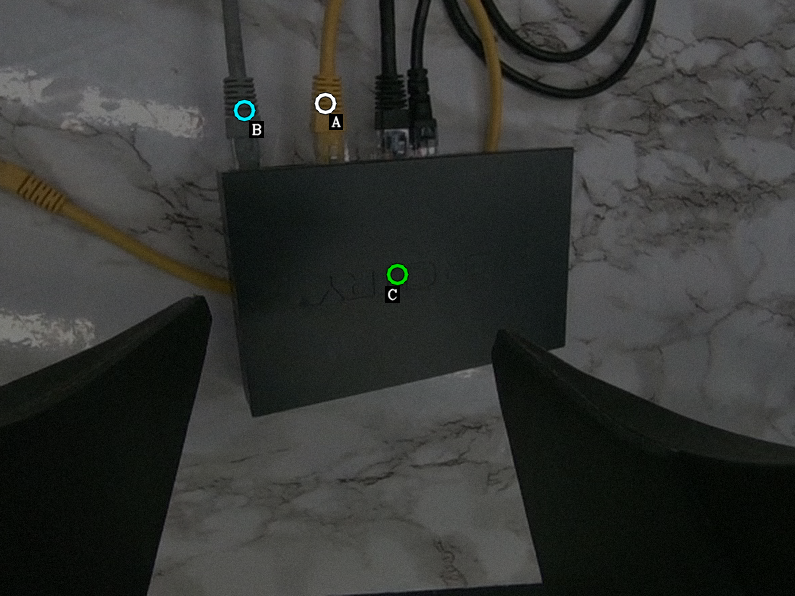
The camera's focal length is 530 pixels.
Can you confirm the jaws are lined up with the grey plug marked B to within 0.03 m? No.
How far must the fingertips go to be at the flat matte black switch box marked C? 0.080 m.
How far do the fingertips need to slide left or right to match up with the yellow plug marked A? 0.009 m left.
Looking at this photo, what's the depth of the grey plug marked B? 0.197 m.
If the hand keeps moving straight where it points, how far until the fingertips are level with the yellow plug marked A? 0.103 m.
